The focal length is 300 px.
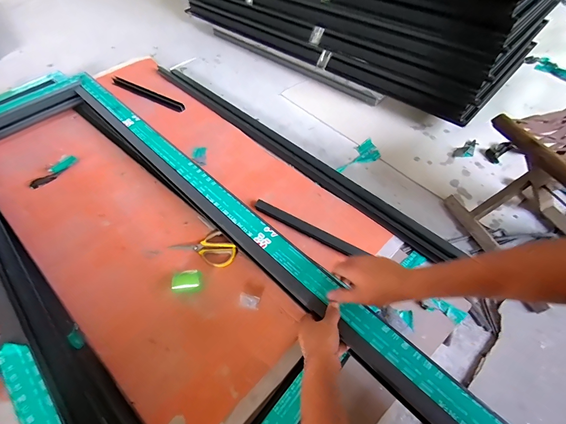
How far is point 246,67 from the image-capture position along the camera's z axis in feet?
4.225

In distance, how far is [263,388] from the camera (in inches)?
21.83

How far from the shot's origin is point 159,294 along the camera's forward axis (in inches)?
26.48

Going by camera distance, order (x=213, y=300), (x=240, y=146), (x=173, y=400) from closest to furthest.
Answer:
(x=173, y=400)
(x=213, y=300)
(x=240, y=146)

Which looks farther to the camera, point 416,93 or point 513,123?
point 416,93

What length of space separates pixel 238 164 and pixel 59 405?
2.177 ft

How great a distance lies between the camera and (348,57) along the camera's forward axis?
1.082 metres

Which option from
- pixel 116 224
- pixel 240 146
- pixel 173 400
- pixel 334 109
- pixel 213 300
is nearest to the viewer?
pixel 173 400

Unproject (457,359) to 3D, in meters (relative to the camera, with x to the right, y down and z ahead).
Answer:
(0.340, 0.287, 0.586)

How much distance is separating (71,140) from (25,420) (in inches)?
33.12

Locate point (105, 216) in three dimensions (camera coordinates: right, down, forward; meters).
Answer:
(-0.474, 0.012, 0.804)

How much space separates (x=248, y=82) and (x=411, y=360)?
1.159 metres

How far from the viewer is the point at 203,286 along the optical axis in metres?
0.685

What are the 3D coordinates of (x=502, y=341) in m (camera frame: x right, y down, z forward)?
(0.433, 0.256, 0.594)

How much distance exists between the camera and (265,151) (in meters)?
0.940

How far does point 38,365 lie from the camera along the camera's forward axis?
0.484m

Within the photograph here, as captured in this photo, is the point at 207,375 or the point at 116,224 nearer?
the point at 207,375

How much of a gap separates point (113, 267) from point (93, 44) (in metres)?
1.364

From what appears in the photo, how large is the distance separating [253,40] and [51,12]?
1.248m

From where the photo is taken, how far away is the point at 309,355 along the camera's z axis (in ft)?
1.303

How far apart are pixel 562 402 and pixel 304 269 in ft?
1.681

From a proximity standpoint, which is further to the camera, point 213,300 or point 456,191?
point 456,191

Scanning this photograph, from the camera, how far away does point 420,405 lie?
1.417 ft
